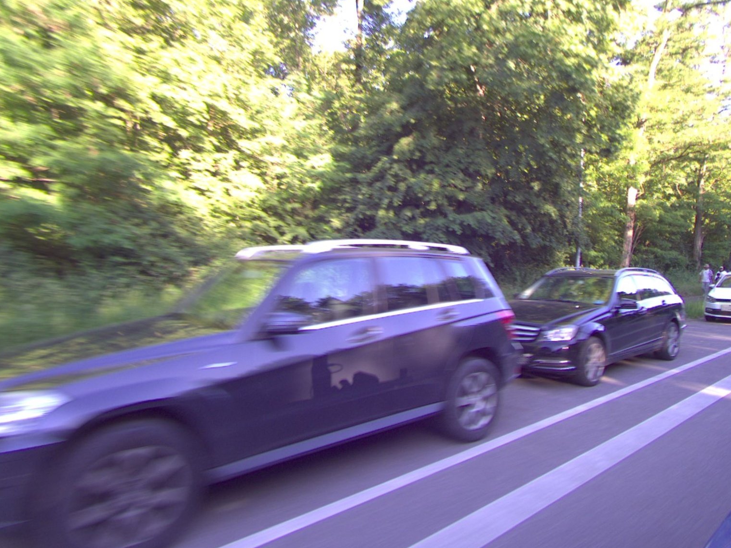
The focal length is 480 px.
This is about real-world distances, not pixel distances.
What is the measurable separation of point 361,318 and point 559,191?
11.9 m

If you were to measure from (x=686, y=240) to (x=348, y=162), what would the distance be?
30.1 metres

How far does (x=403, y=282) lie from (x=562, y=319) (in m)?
2.15

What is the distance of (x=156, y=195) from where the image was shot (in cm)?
1210

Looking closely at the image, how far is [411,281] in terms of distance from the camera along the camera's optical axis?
463 centimetres

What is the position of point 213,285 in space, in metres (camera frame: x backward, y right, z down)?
(-3.71, -1.17, 0.08)

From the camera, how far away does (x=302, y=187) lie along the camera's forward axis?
50.7ft

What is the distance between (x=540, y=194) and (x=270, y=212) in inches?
355

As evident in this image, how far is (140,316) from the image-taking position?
3639 millimetres

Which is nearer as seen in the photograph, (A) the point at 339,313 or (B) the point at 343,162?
(A) the point at 339,313

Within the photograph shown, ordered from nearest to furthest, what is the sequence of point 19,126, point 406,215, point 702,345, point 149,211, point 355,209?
point 19,126, point 702,345, point 149,211, point 355,209, point 406,215

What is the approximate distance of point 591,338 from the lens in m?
5.98

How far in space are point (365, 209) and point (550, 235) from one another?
6.79m

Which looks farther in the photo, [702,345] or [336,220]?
[336,220]

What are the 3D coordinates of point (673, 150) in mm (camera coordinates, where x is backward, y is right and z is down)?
(-29381, 19159, -7431)

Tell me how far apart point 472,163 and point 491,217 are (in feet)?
5.33

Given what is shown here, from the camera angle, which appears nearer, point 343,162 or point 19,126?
point 19,126

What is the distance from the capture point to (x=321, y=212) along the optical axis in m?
15.9

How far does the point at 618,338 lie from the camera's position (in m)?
6.35

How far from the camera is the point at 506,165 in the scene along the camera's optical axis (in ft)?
47.0

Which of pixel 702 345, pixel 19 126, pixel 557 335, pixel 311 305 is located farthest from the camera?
pixel 702 345

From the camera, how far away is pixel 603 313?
20.7ft

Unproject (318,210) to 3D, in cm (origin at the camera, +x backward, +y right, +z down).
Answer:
(-1561, -151, -201)
